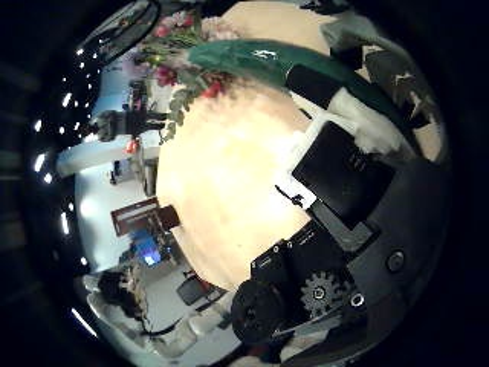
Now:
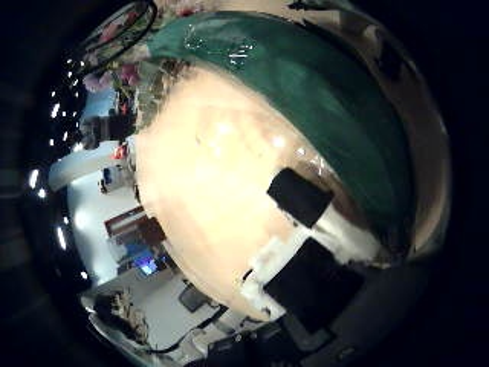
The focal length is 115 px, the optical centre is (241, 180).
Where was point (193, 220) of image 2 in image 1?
[214, 199]
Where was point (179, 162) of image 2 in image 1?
[210, 162]
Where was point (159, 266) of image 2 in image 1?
[163, 257]
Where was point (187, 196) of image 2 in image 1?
[213, 182]
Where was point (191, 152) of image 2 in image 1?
[220, 157]
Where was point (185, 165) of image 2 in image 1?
[215, 164]
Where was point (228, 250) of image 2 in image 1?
[235, 216]
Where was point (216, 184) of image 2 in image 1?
[233, 174]
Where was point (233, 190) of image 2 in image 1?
[242, 177]
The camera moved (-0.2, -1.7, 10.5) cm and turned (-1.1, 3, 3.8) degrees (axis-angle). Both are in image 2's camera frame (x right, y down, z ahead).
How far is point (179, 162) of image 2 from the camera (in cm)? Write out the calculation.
Match in image 1: (210, 162)
Lens distortion: too large to triangulate
Depth ≈ 13.8 cm
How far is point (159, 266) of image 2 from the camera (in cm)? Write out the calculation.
Match in image 1: (163, 257)
Lens distortion: too large to triangulate
Depth ≈ 95.8 cm
